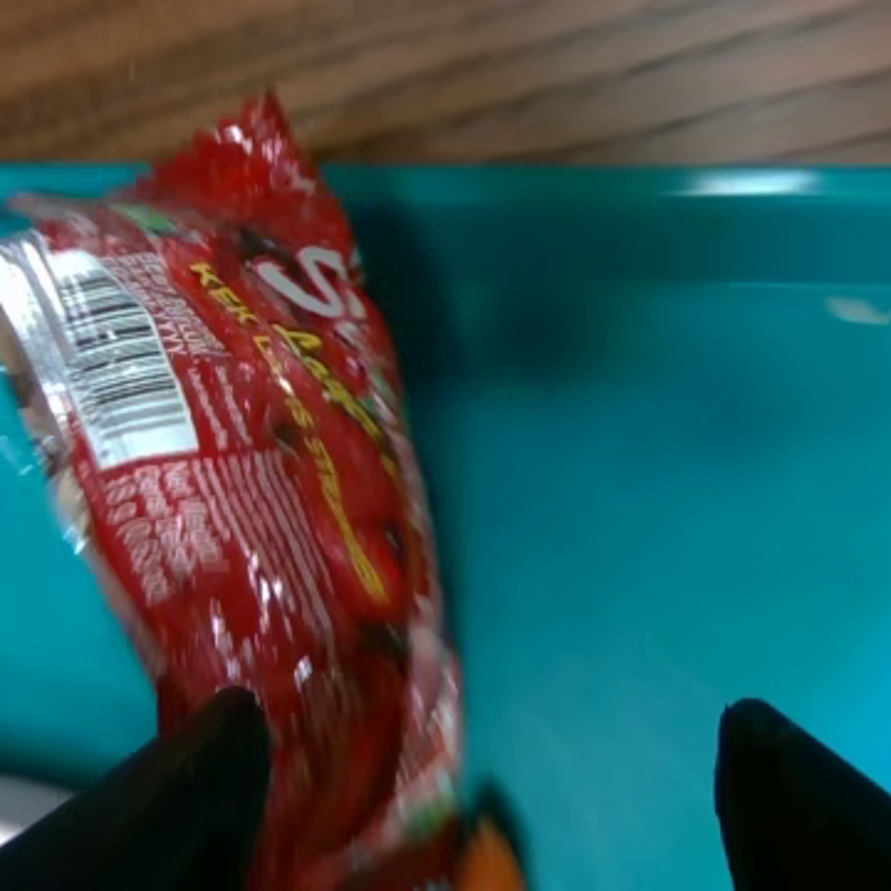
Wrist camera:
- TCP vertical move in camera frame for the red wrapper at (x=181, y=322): up
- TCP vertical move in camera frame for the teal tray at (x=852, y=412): up
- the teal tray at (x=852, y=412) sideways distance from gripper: right by 5.8 cm
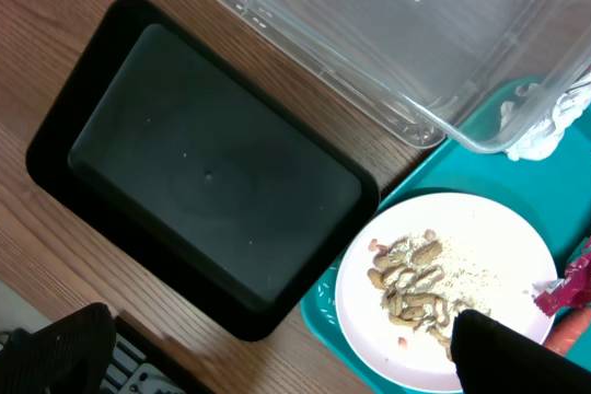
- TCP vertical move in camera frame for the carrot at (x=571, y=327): down
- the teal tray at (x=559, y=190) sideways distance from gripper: right by 23.7 cm
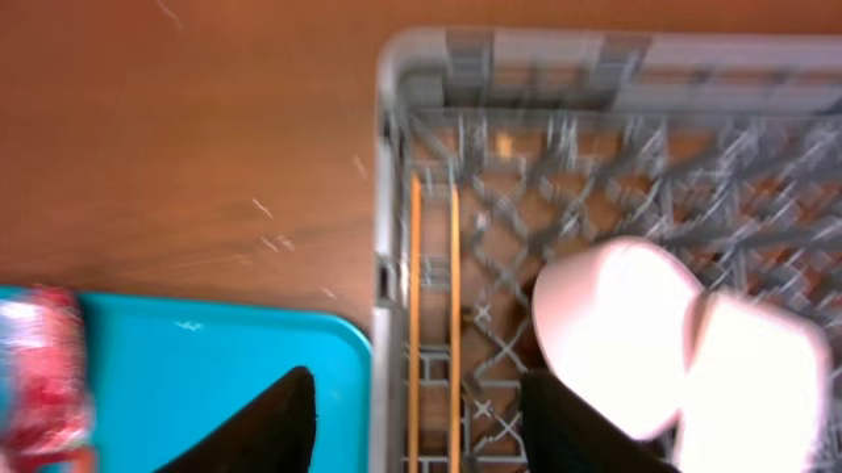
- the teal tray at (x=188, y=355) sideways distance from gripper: left by 17.6 cm
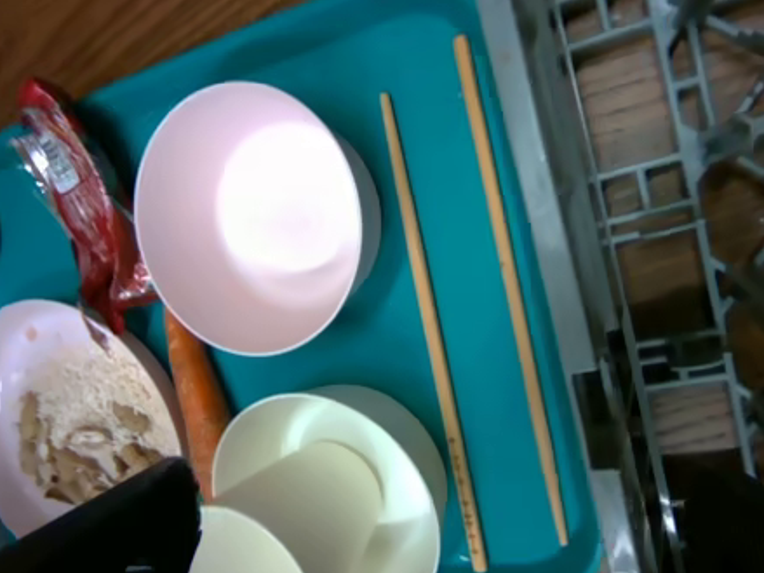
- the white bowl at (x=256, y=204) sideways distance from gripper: left by 9.8 cm
